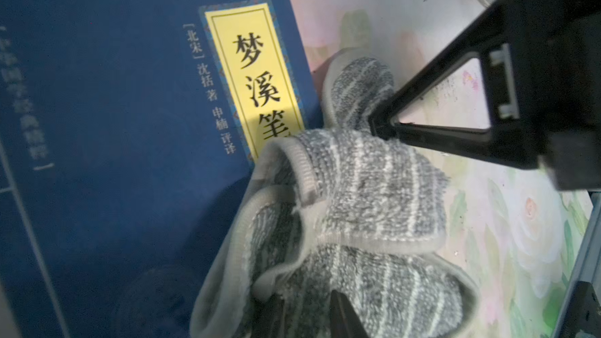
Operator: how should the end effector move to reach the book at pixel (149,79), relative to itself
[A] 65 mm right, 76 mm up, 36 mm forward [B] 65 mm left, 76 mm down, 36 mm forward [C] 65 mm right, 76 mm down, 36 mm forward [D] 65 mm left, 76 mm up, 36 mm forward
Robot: D
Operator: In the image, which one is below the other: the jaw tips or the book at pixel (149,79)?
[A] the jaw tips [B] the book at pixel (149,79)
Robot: A
